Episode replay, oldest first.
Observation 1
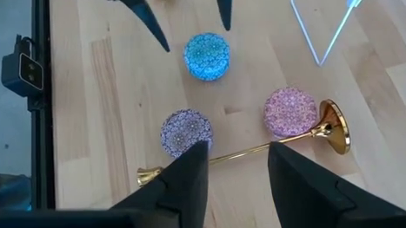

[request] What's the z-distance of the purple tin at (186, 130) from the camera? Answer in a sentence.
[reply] I'd say 13.4 inches.
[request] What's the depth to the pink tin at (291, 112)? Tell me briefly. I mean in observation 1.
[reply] Around 13.2 inches.
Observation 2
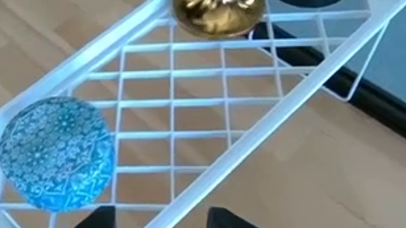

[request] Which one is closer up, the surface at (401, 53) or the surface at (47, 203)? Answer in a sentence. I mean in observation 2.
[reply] The surface at (47, 203) is closer to the camera.
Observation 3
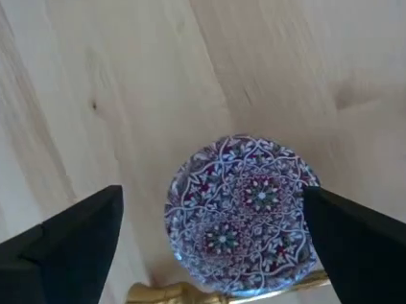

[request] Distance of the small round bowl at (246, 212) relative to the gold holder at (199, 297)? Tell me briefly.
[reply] Somewhere around 2.1 inches.
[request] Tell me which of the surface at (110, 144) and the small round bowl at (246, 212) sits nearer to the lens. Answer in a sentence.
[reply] I'd say the small round bowl at (246, 212).
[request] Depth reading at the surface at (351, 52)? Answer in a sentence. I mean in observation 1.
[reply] I'd say 15.7 inches.
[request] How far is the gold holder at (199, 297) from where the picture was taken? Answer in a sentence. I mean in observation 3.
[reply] Its depth is about 5.6 inches.
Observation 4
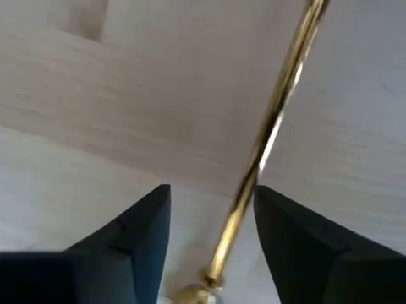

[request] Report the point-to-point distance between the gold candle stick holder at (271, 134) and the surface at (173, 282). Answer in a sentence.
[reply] It comes to 3.6 inches.
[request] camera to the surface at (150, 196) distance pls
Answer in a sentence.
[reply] The camera is 3.6 inches from the surface at (150, 196).
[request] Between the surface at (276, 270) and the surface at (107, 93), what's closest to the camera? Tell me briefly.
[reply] the surface at (276, 270)
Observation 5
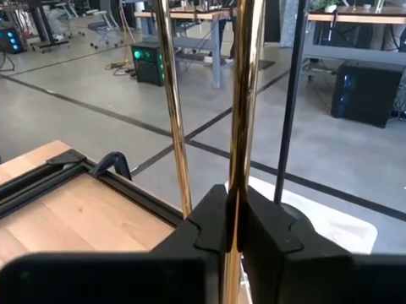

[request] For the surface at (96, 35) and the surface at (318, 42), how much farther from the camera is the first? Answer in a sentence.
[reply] The surface at (96, 35) is farther by 120.4 inches.
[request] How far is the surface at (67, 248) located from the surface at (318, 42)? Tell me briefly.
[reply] Approximately 115.3 inches.
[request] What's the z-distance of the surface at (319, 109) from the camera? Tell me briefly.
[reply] Somewhere near 104.2 inches.
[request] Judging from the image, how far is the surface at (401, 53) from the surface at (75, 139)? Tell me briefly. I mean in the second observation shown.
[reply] Somewhere around 62.3 inches.
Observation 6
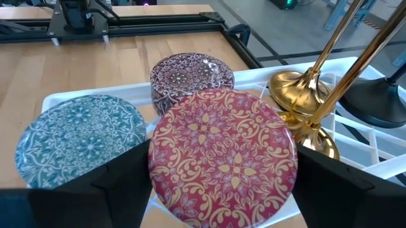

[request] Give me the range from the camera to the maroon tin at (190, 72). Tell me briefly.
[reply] Looks like 5.8 inches.
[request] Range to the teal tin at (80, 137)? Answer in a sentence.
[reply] The depth is 4.1 inches.
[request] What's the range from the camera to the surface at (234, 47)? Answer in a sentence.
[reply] I'd say 21.1 inches.
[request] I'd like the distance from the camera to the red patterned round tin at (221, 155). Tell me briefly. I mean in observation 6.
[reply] Roughly 3.3 inches from the viewpoint.
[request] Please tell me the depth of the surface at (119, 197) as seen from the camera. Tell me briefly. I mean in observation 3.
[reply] 4.0 inches from the camera.
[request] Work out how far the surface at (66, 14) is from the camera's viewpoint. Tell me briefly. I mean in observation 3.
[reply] Depth: 6.1 inches.
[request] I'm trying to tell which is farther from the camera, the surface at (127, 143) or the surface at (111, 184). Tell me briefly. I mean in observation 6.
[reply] The surface at (127, 143), I'd say.
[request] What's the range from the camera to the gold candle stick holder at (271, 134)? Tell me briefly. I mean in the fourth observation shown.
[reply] Somewhere near 4.5 inches.
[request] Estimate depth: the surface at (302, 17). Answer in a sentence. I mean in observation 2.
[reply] Its depth is about 13.1 inches.
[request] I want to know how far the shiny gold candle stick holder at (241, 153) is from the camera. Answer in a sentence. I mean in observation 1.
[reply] It's 13.8 inches away.
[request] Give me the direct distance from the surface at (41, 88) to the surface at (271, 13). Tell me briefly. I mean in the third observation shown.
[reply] Somewhere around 4.9 inches.
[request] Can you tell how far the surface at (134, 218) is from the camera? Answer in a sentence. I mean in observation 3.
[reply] Its depth is about 6.5 inches.
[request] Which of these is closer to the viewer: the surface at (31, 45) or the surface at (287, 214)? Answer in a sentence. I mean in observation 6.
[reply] The surface at (287, 214) is nearer the lens.
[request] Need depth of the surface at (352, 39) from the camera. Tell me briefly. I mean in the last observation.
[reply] About 107.6 inches from the camera.
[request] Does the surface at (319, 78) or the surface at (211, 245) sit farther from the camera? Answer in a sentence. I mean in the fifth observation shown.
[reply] The surface at (319, 78) is the farther one.
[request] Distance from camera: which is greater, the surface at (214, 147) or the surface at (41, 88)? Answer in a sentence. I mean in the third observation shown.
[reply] The surface at (41, 88) lies farther out.
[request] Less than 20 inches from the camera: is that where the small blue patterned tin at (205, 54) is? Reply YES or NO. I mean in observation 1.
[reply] YES
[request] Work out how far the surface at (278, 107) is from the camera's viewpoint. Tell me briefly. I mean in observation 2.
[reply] Looks like 11.1 inches.
